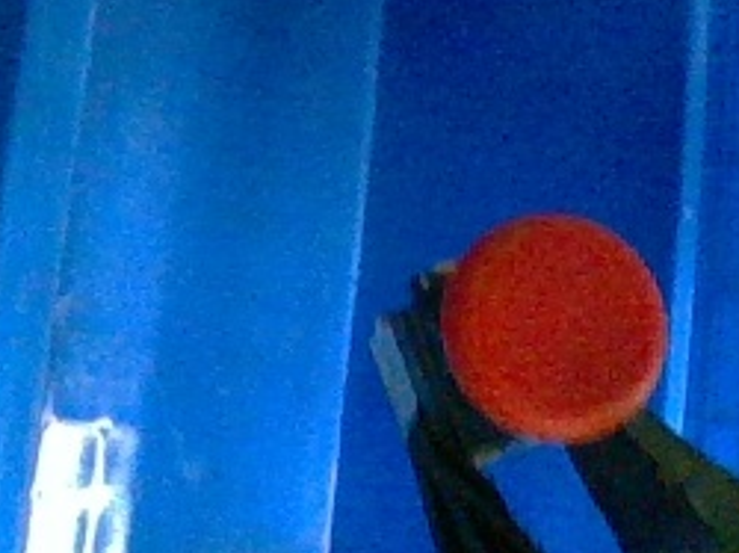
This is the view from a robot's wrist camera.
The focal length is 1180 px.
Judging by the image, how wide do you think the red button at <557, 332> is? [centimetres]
It's about 3.7 centimeters across.
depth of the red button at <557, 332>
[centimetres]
It's 19.7 centimeters away.
